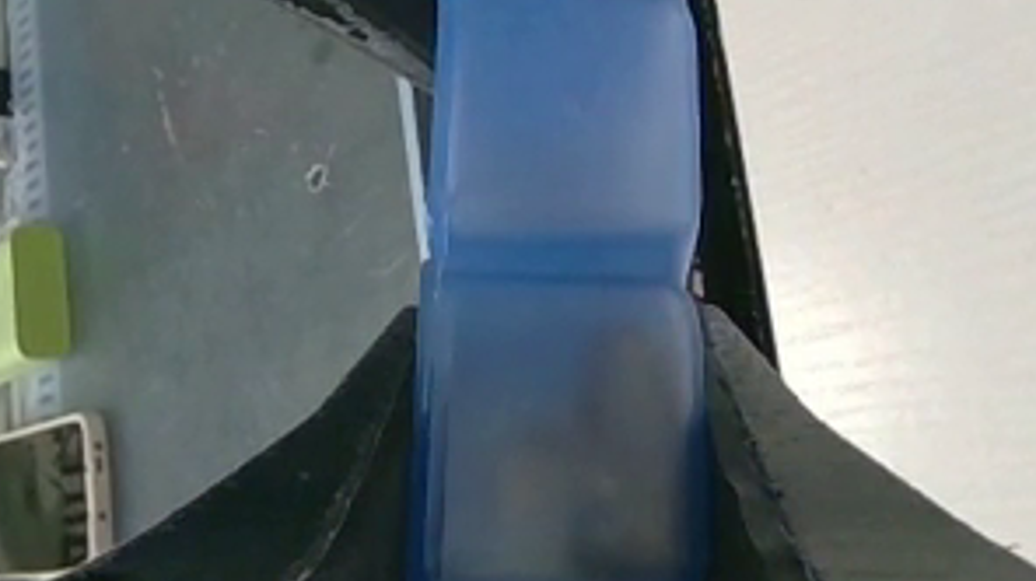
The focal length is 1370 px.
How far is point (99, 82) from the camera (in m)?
0.71
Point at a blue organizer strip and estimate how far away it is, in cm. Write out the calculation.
Pixel: (565, 407)
Edge pixels: (428, 192), (697, 202)
Size in the image = √((697 - 428)² + (202 - 192)²) = 269 px
Real size ≈ 2.3 cm
Depth = focal length × real size / size in the image = 1370 × 2.3 / 269 = 11.7 cm
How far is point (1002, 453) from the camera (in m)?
0.32
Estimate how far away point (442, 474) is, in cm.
10.6
